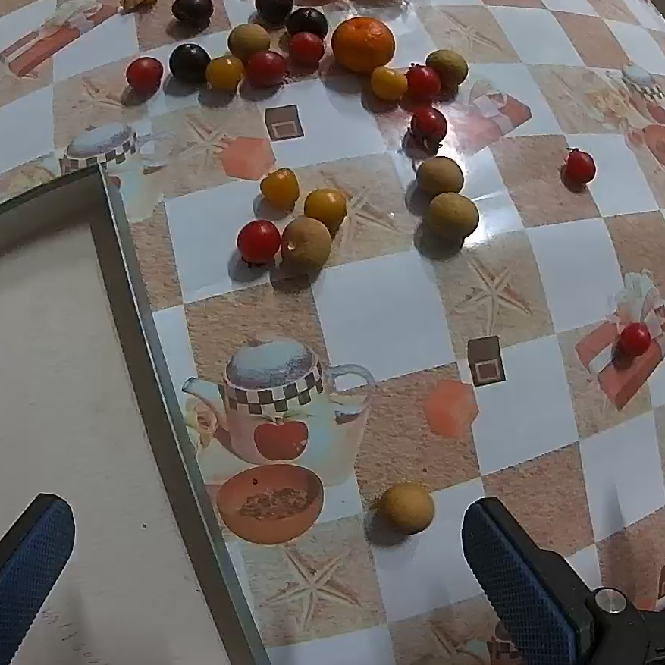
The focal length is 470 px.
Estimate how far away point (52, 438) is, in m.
0.234
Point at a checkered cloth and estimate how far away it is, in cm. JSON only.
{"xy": [376, 635], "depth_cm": 21.5}
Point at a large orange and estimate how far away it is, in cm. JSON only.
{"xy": [364, 42], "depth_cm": 22.6}
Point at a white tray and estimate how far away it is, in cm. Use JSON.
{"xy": [5, 357], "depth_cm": 24.2}
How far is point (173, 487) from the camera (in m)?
0.227
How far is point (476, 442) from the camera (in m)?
0.227
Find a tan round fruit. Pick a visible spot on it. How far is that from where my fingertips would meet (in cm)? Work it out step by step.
Where the fingertips would meet: pixel (264, 485), depth ≈ 13.1 cm
Tan round fruit: pixel (406, 504), depth ≈ 21.1 cm
Ahead = object depth - fingertip depth = 21.1 - 13.1 = 8.0 cm
Right of the fingertips ≈ 6.8 cm
Down from the fingertips ≈ 3.3 cm
Total distance = √(ahead² + right² + down²) = √(8.0² + 6.8² + 3.3²) = 11.0 cm
